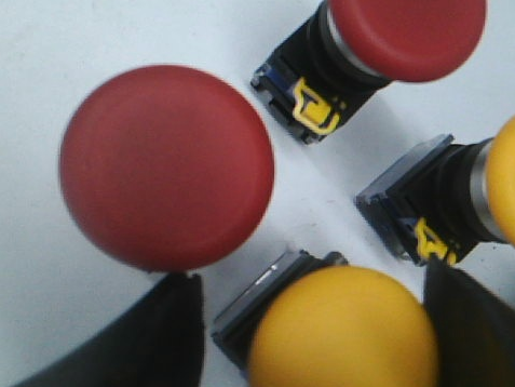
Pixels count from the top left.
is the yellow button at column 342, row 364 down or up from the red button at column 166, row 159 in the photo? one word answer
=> Down.
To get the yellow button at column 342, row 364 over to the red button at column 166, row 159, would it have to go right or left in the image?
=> Left.
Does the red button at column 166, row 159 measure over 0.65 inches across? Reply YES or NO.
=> YES.
